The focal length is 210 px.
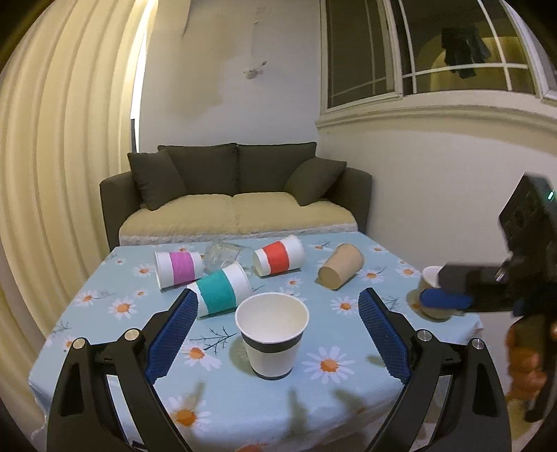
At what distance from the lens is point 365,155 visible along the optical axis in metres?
1.020

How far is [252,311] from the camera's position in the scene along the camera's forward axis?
8.29 inches

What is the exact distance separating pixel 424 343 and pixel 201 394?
0.758 ft

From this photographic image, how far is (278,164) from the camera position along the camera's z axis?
1.323 metres

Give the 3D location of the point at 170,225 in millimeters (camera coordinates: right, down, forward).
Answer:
(-459, -31, 822)

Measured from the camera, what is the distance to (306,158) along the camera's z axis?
4.378ft

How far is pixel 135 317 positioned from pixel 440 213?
0.915 metres

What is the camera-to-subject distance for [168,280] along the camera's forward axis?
1.126 feet

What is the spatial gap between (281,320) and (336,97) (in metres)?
1.474

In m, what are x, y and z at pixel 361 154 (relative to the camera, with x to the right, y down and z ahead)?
(0.444, -0.428, 1.056)

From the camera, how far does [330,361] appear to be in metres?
0.235

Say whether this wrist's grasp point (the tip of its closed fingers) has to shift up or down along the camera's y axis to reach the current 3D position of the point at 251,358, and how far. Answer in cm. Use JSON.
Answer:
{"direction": "down", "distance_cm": 10.0}

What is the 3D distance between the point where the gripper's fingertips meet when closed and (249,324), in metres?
0.090

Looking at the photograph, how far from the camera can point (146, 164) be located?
2.905 ft

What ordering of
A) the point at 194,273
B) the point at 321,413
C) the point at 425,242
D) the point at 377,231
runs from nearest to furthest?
the point at 321,413
the point at 194,273
the point at 425,242
the point at 377,231

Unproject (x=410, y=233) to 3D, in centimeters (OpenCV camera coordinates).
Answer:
(54.9, 0.1, 78.7)

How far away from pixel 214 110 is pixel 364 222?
1.225m

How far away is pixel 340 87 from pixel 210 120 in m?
0.919

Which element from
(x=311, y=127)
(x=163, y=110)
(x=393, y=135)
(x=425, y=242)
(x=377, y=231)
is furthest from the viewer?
(x=311, y=127)

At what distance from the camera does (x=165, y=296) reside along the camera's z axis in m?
0.342

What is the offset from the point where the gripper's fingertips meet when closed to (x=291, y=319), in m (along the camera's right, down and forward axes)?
(0.012, 0.053, 0.074)

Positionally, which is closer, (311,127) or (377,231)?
(377,231)

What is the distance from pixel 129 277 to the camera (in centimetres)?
37.7

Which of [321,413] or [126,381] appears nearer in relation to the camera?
[126,381]

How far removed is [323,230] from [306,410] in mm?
832

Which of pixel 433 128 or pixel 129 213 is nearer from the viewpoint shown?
pixel 433 128

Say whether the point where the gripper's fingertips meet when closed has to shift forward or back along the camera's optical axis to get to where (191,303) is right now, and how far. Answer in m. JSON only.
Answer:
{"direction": "back", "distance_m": 0.028}
